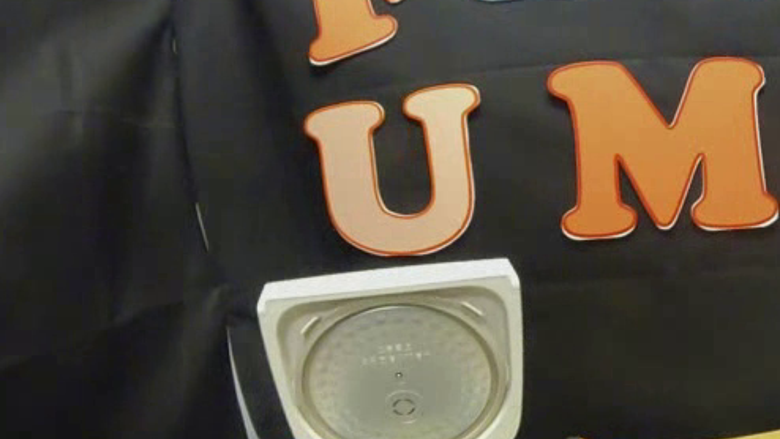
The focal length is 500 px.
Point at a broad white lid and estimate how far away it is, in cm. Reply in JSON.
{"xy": [390, 338], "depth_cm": 45.2}
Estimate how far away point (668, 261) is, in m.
0.73
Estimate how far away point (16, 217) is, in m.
0.54
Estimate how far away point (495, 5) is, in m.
0.75
